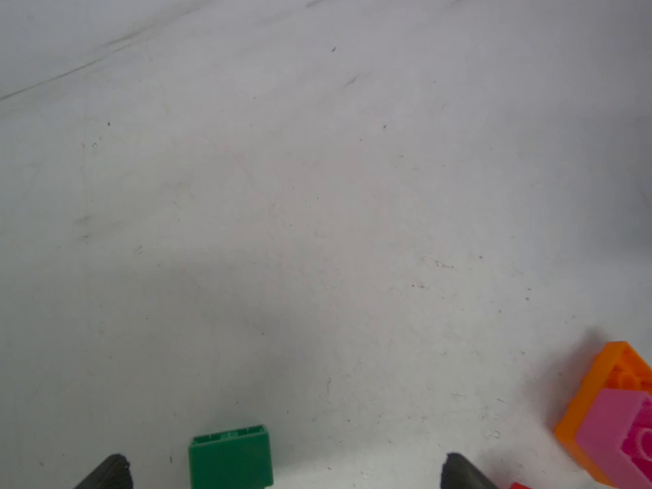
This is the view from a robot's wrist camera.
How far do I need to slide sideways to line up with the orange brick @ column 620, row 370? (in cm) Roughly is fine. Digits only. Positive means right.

18

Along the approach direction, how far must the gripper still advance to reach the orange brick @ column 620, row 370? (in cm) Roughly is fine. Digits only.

8

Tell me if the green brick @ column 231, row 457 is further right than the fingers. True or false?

false

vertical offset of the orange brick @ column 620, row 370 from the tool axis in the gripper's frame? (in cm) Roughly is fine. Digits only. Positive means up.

-3

